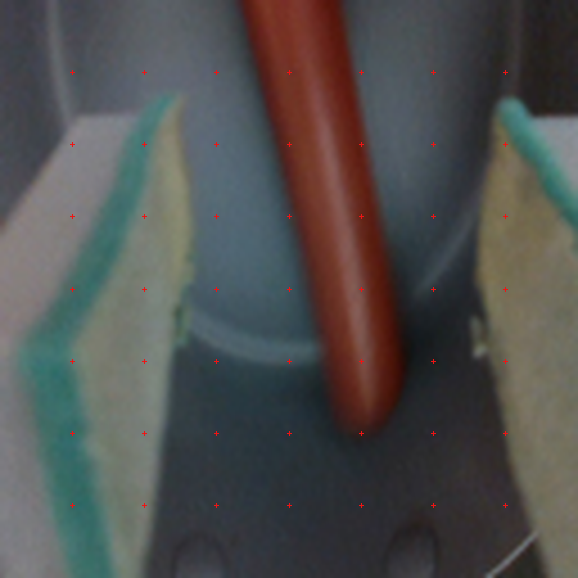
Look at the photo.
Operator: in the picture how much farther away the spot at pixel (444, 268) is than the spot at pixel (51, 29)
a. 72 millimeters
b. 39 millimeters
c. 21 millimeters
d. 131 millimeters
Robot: c.
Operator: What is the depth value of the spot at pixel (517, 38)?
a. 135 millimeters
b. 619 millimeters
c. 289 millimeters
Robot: a.
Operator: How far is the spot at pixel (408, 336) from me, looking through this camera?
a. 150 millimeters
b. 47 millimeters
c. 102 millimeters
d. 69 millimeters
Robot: a.
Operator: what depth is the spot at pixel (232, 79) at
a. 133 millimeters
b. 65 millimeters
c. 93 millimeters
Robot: a.
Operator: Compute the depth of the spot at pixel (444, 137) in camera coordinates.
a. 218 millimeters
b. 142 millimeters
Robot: b.
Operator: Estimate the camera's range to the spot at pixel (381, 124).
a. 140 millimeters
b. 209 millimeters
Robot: a.
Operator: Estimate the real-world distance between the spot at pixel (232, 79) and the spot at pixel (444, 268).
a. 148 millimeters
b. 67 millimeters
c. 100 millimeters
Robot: b.
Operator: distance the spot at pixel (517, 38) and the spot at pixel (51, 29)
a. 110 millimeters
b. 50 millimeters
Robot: a.
